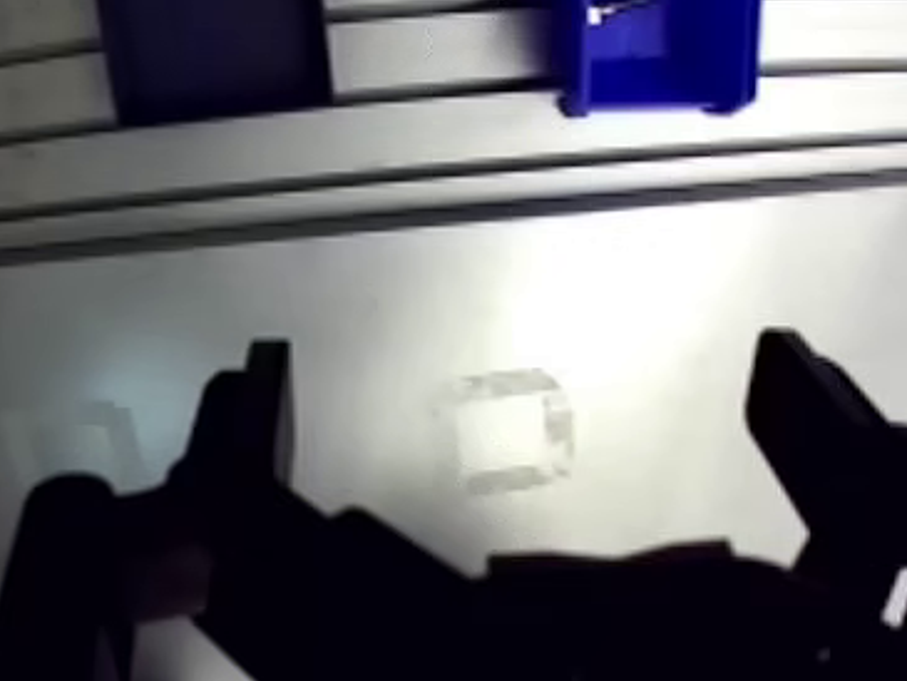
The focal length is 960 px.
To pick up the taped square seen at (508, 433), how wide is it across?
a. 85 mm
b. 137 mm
a
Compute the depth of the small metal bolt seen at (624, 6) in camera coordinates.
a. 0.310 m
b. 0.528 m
b
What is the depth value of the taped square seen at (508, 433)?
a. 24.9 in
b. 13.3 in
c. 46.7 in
a
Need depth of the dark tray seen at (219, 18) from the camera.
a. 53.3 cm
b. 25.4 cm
a
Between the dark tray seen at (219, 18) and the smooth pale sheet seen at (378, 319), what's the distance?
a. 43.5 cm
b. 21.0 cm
b
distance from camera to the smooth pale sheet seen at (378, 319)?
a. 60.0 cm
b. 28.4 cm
a
